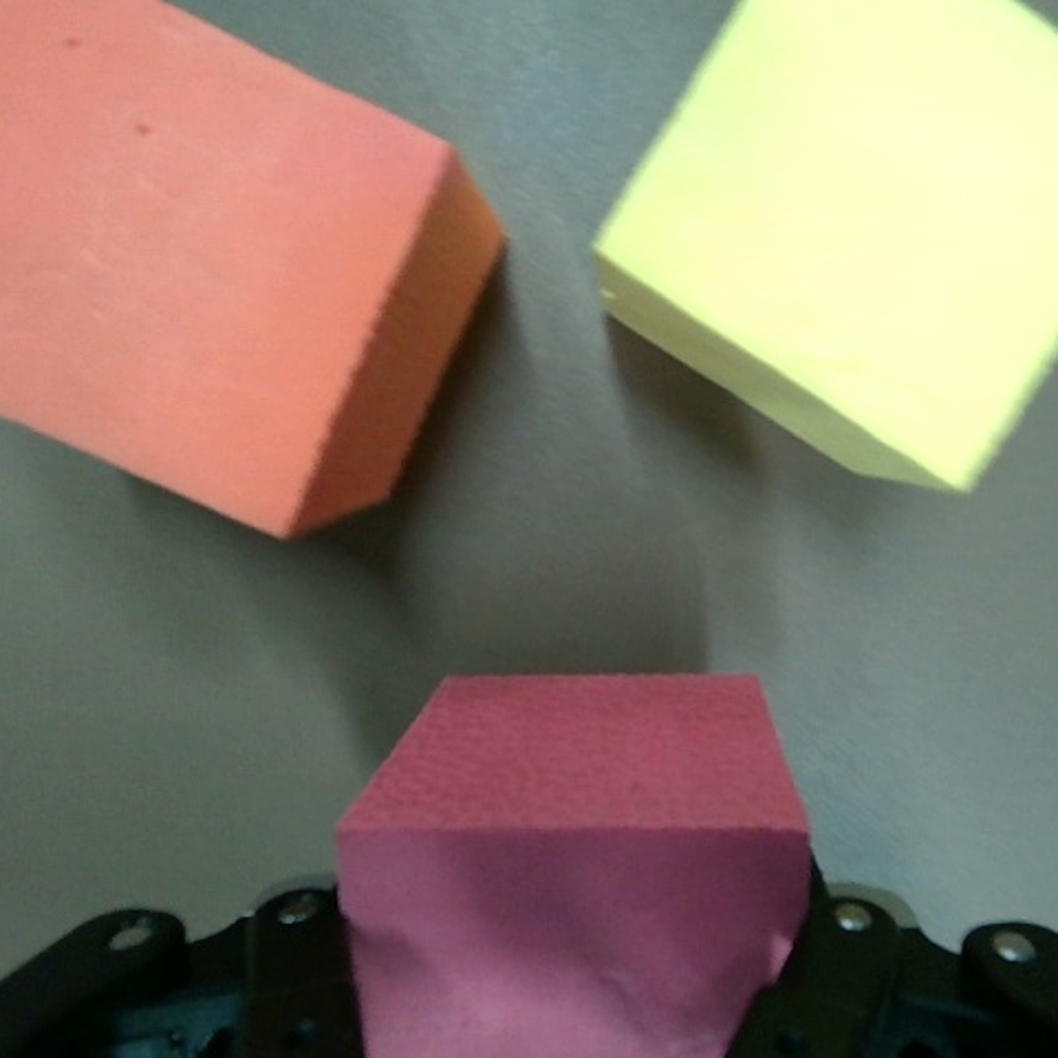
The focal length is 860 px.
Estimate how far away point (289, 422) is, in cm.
11.8
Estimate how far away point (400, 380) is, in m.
0.144
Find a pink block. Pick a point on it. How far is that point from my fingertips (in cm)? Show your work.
Where the fingertips would meet: at (596, 861), depth ≈ 16.4 cm
Pink block: at (578, 849), depth ≈ 10.9 cm
Ahead = object depth - fingertip depth = 10.9 - 16.4 = -5.5 cm
Right of the fingertips ≈ 0.1 cm
Down from the fingertips ≈ -2.2 cm
Straight-line distance = √(ahead² + right² + down²) = √((-5.5)² + 0.1² + (-2.2)²) = 5.9 cm
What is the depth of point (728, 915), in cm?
11.1
